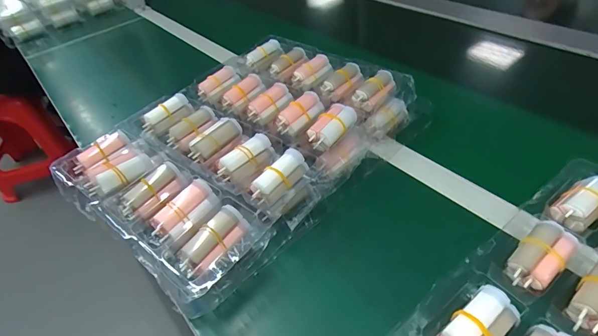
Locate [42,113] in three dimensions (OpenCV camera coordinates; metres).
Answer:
(-0.677, -0.145, 0.924)

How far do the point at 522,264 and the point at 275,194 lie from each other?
234 millimetres

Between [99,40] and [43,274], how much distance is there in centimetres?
141.2

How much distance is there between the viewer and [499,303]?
0.925ft

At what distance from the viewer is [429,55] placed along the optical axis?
1.97m

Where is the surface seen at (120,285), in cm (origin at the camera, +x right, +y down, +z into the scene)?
(-82.5, 54.4, 162.0)

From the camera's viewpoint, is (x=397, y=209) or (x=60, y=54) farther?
(x=60, y=54)

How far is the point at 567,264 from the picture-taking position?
30.9 centimetres

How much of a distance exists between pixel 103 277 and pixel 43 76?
3.769 feet

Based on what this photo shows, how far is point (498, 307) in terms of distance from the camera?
28.0cm

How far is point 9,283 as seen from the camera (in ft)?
5.16

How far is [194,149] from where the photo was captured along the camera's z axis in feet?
1.32

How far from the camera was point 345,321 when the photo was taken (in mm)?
377

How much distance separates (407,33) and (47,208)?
183.9 cm

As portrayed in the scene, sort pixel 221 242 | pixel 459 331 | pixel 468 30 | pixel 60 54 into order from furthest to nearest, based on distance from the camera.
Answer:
pixel 468 30 > pixel 60 54 > pixel 221 242 > pixel 459 331

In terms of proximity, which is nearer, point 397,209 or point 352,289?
point 352,289

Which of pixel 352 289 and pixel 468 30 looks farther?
pixel 468 30

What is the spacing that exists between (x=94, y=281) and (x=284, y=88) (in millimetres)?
1567

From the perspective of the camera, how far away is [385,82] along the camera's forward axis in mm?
481

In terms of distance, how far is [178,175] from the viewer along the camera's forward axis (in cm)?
38.2

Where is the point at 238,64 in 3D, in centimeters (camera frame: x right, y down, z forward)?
(-9.5, -16.3, 55.1)

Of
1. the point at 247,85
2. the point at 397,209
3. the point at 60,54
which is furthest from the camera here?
the point at 60,54

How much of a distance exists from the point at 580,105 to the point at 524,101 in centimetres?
27.8
